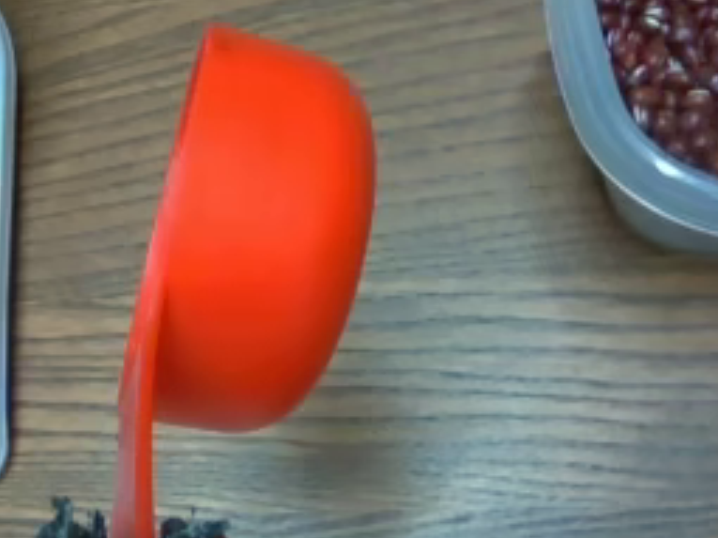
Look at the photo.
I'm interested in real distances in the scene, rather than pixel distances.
measured distance point 130,77 to point 74,314 = 95 millimetres
measured distance point 477,156 to point 229,229 = 212 millimetres
measured distance point 32,38 to point 302,328 = 274 millimetres
lens-to-point 280,105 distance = 123 millimetres
